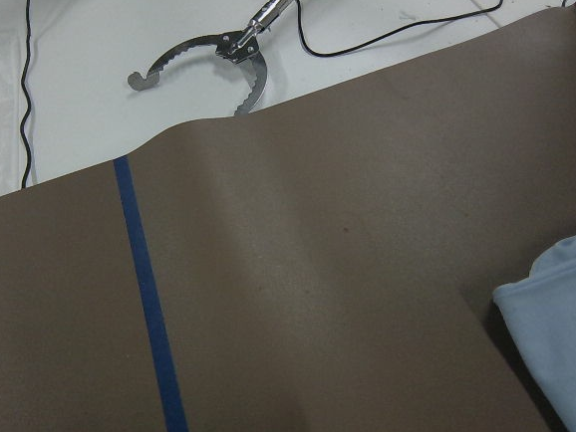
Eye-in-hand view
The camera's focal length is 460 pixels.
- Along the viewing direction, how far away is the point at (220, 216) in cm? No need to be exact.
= 29
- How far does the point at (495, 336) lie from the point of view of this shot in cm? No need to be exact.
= 23
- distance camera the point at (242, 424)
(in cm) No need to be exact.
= 22
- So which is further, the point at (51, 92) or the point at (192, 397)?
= point at (51, 92)
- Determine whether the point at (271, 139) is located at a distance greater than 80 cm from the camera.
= No.
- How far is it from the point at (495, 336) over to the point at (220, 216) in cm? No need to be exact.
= 17
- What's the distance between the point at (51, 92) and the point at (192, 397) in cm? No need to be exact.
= 44
